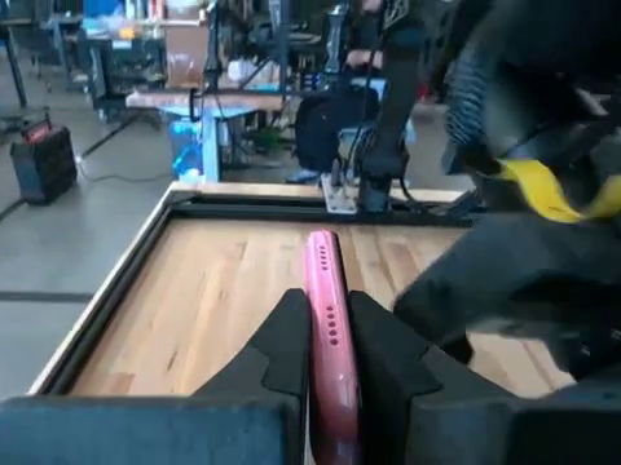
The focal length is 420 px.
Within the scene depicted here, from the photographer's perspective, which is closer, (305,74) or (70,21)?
(305,74)

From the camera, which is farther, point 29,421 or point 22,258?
point 22,258

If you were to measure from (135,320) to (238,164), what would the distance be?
2.727 m

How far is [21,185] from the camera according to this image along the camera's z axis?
2.358 m

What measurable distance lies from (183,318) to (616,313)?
0.456 m

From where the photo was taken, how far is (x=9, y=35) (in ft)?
12.044

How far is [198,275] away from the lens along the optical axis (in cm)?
58.4

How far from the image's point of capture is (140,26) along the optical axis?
11.288 ft

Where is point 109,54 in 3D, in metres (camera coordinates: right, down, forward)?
(-1.788, -1.581, 3.597)

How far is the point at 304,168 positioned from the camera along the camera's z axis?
110.27 inches

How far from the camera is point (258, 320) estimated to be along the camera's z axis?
1.670ft

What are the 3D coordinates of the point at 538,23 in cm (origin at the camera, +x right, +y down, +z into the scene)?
(8.3, -7.6, 15.7)

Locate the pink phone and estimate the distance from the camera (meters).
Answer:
(325,328), 0.088 meters

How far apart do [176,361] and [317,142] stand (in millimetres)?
2259

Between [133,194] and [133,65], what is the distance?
1.579 m

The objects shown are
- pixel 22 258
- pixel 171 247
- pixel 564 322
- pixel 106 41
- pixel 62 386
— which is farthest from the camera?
pixel 106 41

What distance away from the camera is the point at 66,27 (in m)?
4.146

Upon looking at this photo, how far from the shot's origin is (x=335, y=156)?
2543 mm
